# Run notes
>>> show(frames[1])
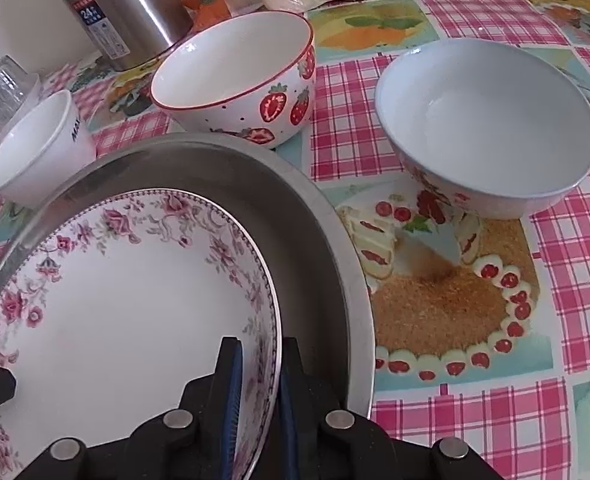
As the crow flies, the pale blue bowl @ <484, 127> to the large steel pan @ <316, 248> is 12.5 cm.
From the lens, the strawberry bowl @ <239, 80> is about 26.9 cm away.
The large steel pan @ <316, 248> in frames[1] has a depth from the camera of 12.7 cm.
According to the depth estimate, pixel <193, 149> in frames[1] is 17.3 cm from the camera.
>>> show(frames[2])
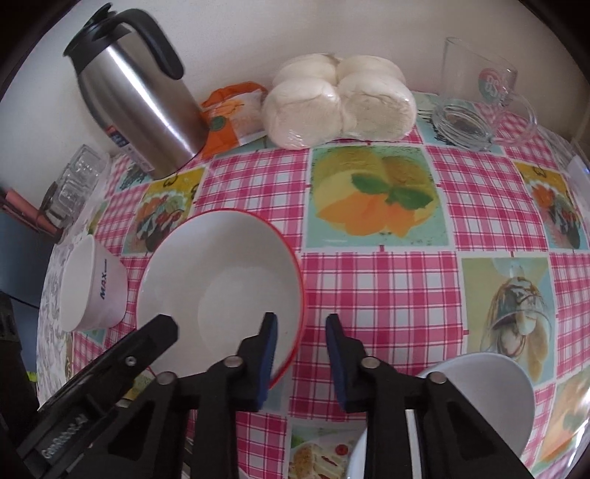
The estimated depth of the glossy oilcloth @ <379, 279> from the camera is 15.4 cm.
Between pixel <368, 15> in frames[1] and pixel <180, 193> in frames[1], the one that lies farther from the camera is pixel <368, 15> in frames[1].
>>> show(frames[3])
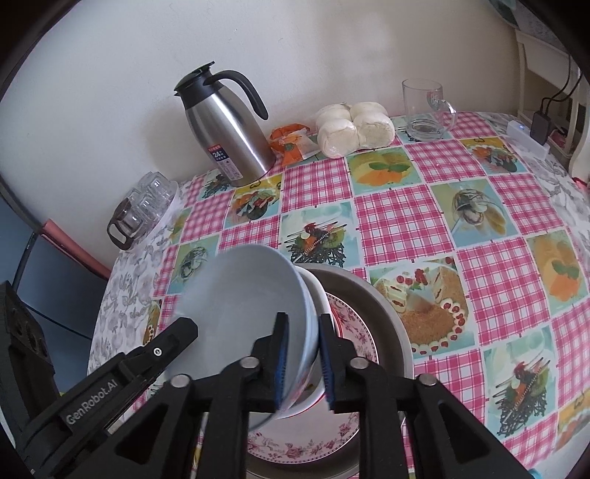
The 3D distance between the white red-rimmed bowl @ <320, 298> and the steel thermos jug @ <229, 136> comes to 38.3 cm.
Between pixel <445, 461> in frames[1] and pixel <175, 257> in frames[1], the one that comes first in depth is pixel <445, 461> in frames[1].
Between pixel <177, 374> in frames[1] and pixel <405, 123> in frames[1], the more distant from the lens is pixel <405, 123> in frames[1].
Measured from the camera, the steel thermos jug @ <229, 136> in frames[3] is 37.5 cm away.
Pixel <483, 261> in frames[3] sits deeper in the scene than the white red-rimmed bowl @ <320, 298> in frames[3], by 8.0 cm.
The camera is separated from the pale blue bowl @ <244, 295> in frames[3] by 15.4 cm.
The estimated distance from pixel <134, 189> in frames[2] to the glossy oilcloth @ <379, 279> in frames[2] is 37.3 cm.
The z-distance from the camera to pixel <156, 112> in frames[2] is 18.8 cm.
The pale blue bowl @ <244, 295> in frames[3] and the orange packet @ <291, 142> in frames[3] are 36.9 cm apart.
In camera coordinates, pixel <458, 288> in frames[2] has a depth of 13.6 cm.
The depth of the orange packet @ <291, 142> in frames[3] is 41.4 cm.
